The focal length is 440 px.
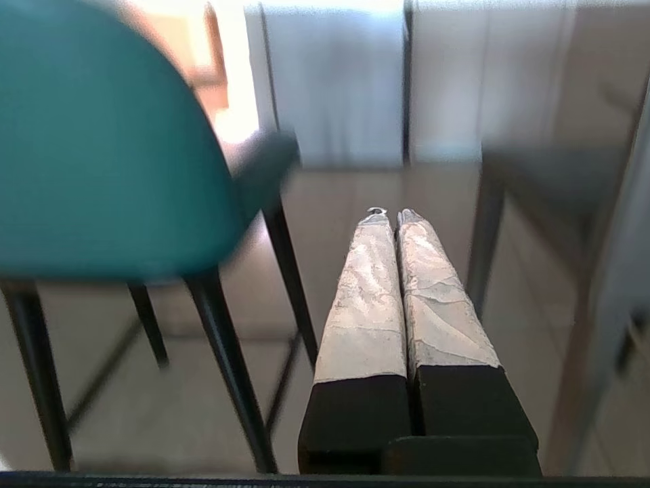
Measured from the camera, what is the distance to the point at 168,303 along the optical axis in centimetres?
136.6

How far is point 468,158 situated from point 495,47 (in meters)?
0.53

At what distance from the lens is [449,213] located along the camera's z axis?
173.1 cm

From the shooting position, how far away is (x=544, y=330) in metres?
1.13

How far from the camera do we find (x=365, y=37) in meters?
1.94

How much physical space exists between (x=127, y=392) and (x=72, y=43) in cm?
93.8

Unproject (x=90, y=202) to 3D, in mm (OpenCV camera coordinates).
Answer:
(-229, -41, 446)

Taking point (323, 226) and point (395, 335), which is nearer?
point (395, 335)

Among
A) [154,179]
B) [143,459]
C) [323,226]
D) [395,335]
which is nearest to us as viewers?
[395,335]

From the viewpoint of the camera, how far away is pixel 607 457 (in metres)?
0.82

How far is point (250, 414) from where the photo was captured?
2.159ft

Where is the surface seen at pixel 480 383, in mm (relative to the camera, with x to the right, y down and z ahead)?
(28, 25, 76)

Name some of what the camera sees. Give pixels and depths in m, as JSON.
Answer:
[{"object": "teal stool", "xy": [61, 136], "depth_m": 0.398}]

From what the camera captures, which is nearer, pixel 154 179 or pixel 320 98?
pixel 154 179

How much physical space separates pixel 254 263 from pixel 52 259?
1.03 metres

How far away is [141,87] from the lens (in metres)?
0.38

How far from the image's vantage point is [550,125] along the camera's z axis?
6.891 ft

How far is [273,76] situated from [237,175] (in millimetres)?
1699
